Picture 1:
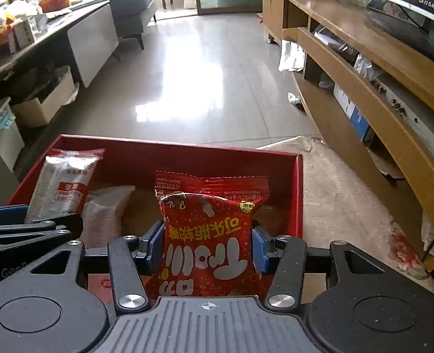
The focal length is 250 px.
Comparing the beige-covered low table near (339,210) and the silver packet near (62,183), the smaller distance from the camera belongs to the silver packet.
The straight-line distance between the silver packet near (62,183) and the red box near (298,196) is 17.7 centimeters.
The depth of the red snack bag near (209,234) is 12.3 centimeters.
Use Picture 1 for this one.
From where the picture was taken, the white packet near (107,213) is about 23.2 centimeters away.
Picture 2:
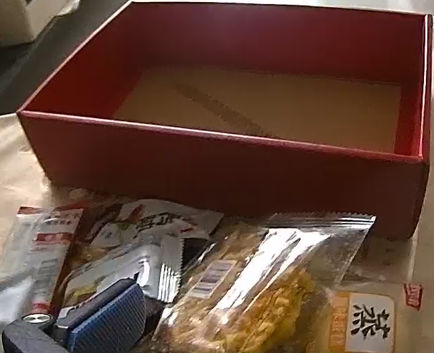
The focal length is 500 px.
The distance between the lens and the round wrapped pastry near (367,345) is 20.4 centimeters.
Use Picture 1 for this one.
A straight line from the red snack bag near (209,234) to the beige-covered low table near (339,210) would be 18.0 centimeters long.
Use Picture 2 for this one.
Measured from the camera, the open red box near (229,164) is 29.4 centimeters away.
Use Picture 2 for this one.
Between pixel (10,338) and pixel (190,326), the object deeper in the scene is pixel (190,326).
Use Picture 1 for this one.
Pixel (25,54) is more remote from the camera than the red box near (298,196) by 30.6 centimeters.
